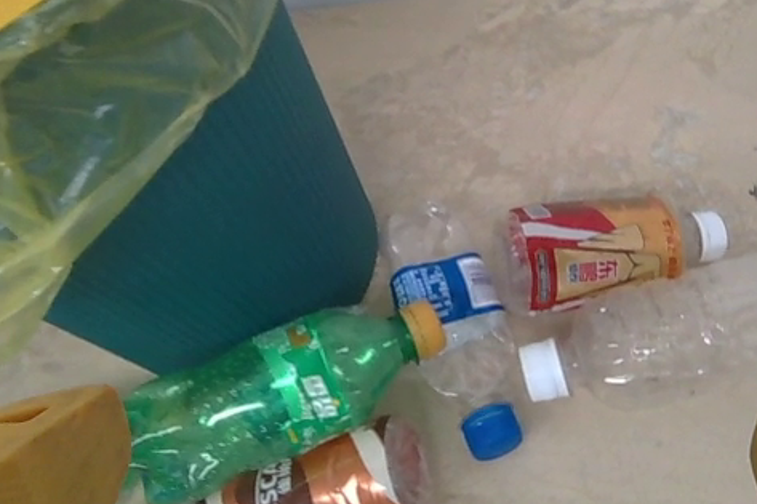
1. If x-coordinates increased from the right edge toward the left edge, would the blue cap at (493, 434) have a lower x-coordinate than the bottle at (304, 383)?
yes
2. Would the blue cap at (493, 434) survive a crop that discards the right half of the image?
no
